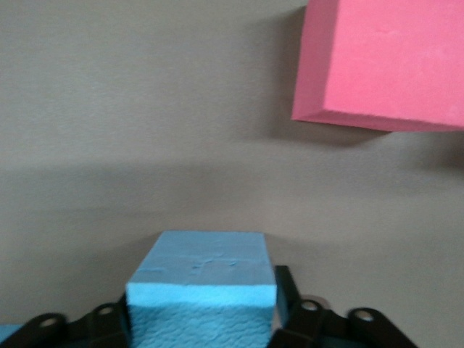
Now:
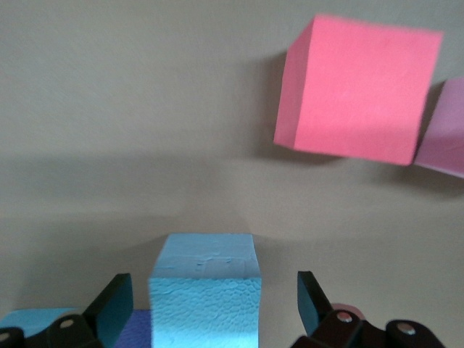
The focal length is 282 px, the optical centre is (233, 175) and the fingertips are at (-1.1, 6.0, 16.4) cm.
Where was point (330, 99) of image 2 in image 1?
[372, 41]
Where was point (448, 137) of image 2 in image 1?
out of view
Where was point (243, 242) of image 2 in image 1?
[252, 241]
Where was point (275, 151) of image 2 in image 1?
[293, 132]
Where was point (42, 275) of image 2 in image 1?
[19, 284]
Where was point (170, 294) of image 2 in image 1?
[155, 305]
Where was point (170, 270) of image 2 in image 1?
[157, 273]
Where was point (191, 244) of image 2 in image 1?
[189, 244]
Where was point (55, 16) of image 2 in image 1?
out of view
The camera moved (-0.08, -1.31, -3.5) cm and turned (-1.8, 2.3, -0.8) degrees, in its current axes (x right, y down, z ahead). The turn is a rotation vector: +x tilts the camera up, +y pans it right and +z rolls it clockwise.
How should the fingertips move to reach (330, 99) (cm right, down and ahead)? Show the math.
Same point in image 1: (372, 41)
Lens distortion: small
Without the rotation = (372, 41) rotated by (1.8, -2.3, 0.8) degrees = (362, 35)
Shift in y = 35 - 99 = -64 px
Pixels from centre = 35 - 175 = -140 px
Depth = (focal length * move down - pixels from centre * move ahead) / shift = (282 * (-1.31) - (-140) * (-3.5)) / (-64) = (-369.42 - 490) / (-64) = -859.42 / (-64) = 13.4 cm
Right of the camera = (x - centre x) * depth / focal length = (330 - 233) * 13.4 / 282 = 4.6 cm
Down from the camera = (y - centre y) * depth / focal length = (99 - 175) * 13.4 / 282 = -3.6 cm
From the fingertips = (right, down, depth) - fingertips = (4.6, -3.6, 13.4) - (-1.1, 6.0, 16.4) = (5.7, -9.6, -3.0) cm
Between the fingers? no
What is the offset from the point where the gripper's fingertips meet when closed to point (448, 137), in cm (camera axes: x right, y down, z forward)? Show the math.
Same point in image 1: out of view, so can't triangulate
Depth by eye ≈ 17.0 cm
Right of the camera = (x - centre x) * depth / focal length = (448 - 233) * 17.0 / 282 = 13.0 cm
Down from the camera = (y - centre y) * depth / focal length = (137 - 175) * 17.0 / 282 = -2.3 cm
From the fingertips = (right, down, depth) - fingertips = (13.0, -2.3, 17.0) - (-1.1, 6.0, 16.4) = (14.1, -8.3, 0.6) cm
Between the fingers? no
